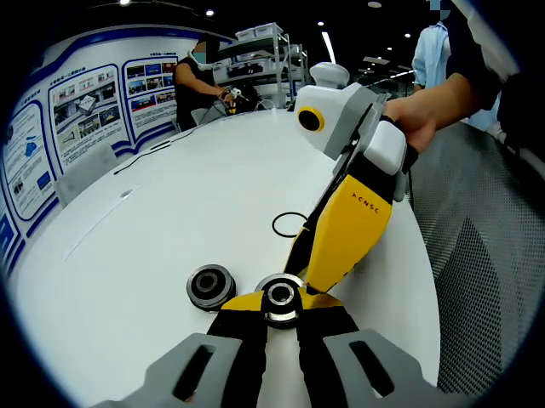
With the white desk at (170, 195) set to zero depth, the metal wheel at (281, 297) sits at -17.6 cm.
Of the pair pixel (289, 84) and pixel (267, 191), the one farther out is pixel (289, 84).
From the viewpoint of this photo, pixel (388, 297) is 12.1 cm away.
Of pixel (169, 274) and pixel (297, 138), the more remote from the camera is pixel (297, 138).
